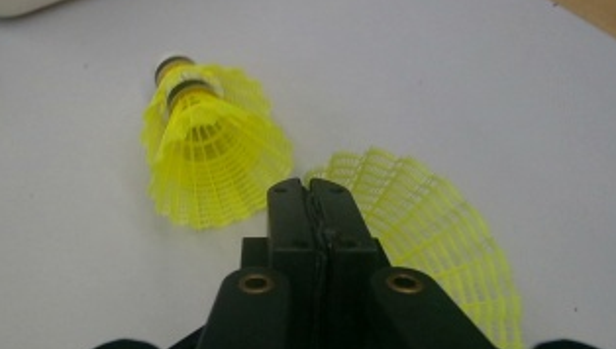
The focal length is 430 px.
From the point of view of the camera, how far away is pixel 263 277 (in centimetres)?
7.5

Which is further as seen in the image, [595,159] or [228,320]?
[595,159]

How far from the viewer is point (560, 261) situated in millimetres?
202

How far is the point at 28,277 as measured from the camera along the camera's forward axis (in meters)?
0.18

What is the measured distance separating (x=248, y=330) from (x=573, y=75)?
0.919 feet

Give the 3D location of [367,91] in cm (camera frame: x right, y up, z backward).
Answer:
(3.4, 4.9, -25.8)

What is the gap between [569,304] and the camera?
0.19 m

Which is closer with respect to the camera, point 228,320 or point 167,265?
point 228,320

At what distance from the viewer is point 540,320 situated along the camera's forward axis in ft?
0.61

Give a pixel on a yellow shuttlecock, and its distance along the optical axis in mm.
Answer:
(432,236), 205 mm

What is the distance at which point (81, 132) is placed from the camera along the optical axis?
0.23m

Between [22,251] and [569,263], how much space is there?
25.4 cm

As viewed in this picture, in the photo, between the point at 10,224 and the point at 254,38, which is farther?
the point at 254,38

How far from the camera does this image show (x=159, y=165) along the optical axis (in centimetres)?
18.4

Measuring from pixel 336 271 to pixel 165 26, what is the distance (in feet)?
0.85

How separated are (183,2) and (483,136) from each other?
220mm

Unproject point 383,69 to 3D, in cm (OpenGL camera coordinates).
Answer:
(4.5, 6.4, -26.9)

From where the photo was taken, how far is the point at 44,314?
0.17 metres
